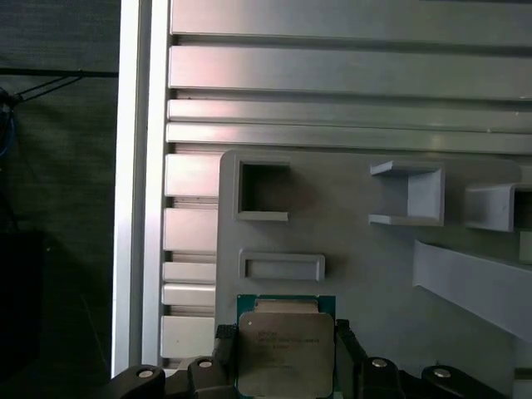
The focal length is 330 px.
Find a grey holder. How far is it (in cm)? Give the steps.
Position in the image: (420, 208)
Endpoints: (406, 225), (407, 161)
Size in the image = √((407 - 406)² + (225 - 161)²) = 64 px
Physical size ≈ 3.8 cm
Distance = focal length · physical size / size in the image = 330 · 3.8 / 64 = 19.6 cm
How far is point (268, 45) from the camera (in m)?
0.24
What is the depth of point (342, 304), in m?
0.23
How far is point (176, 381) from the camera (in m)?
0.11
